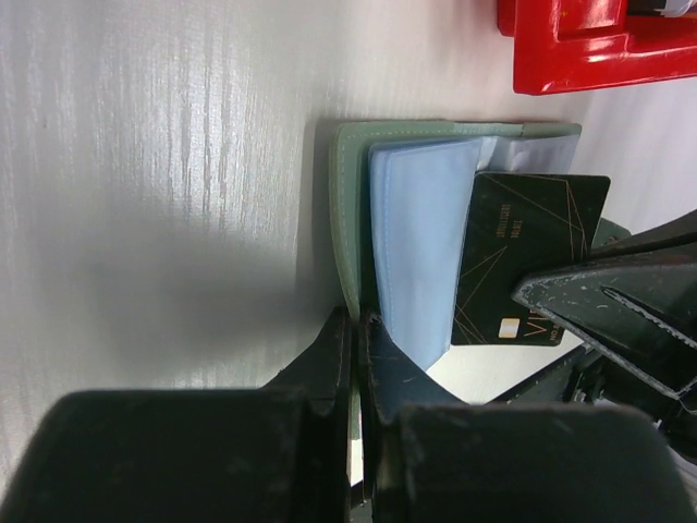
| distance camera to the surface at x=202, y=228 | 10.4 cm |
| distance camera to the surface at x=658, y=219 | 41.7 cm |
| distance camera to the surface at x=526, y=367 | 31.5 cm |
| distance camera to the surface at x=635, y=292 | 17.5 cm |
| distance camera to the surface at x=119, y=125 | 8.4 cm |
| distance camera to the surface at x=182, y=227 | 10.1 cm |
